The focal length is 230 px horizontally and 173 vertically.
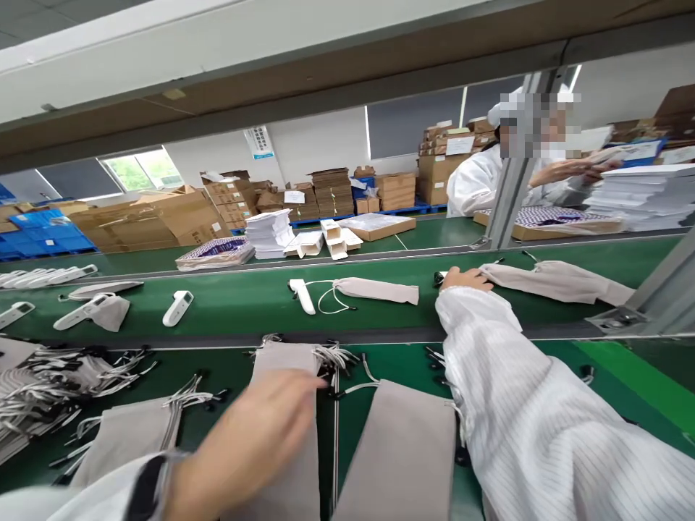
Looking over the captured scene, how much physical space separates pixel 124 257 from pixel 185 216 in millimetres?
460

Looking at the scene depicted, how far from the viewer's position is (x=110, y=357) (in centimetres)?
37.4

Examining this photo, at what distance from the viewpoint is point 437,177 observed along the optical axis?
10.146 ft

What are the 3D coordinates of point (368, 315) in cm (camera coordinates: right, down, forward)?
(3.9, 14.4, 45.3)

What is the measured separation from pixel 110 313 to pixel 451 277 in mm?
772

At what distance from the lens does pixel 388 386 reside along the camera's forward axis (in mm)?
288

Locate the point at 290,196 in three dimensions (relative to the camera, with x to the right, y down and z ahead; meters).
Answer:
(-0.797, -1.171, 3.062)

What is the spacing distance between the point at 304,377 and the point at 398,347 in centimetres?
19.9

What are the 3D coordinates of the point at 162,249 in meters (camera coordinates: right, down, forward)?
(-0.985, -0.077, 1.089)

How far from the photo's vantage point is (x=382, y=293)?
481 mm

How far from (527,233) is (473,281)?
1.321 ft

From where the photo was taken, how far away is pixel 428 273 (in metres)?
0.603

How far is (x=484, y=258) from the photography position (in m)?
0.698

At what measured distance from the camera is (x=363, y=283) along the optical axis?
20.08 inches

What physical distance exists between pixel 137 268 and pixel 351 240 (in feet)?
3.960

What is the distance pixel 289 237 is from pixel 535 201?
999 mm

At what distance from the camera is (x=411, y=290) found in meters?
0.494

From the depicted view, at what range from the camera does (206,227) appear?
1290mm
